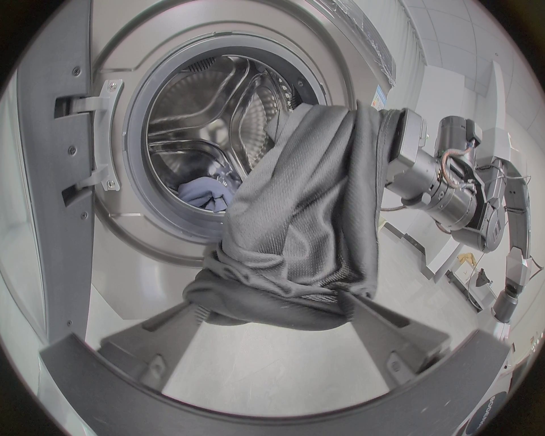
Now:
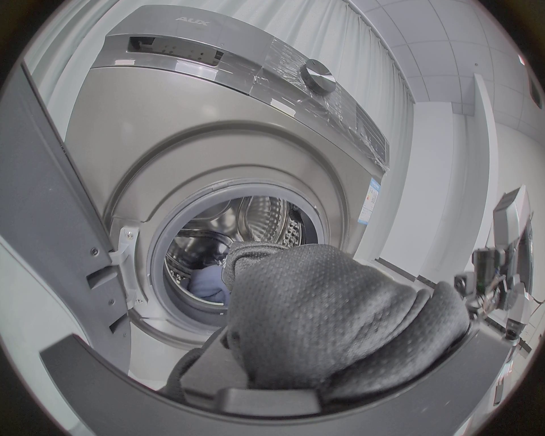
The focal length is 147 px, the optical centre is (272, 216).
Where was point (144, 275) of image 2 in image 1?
[119, 143]
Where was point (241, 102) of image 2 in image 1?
out of view
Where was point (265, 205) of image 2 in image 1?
[260, 121]
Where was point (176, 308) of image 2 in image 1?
[155, 195]
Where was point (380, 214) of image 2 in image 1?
hidden
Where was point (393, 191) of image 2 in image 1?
hidden
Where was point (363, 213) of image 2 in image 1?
hidden
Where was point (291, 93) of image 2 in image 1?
out of view
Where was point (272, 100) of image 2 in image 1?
out of view
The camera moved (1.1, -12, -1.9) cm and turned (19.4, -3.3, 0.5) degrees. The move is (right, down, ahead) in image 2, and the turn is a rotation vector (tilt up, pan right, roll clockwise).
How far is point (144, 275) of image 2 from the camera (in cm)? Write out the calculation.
Match in image 1: (119, 143)
Lens distortion: too large to triangulate
Depth by eye ~ 15.2 cm
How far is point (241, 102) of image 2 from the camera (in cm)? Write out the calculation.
Match in image 1: out of view, so can't triangulate
Depth by eye ~ 13.9 cm
